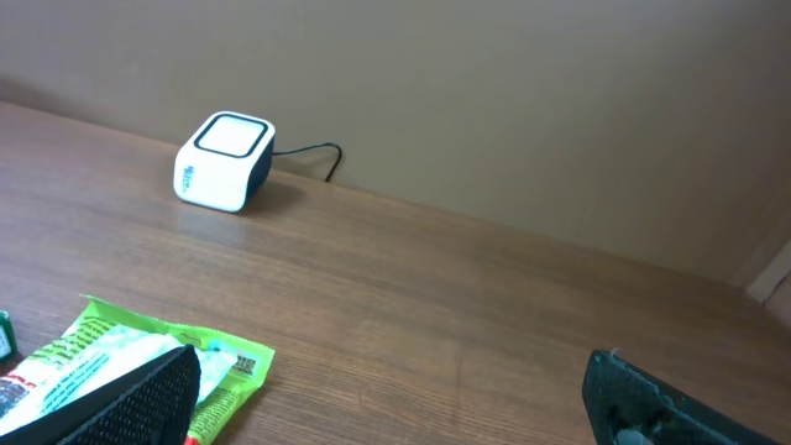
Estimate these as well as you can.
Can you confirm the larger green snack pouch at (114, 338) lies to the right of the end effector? No
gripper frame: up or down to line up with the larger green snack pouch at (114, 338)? Down
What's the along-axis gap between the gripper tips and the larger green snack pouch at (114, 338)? About 4.7in
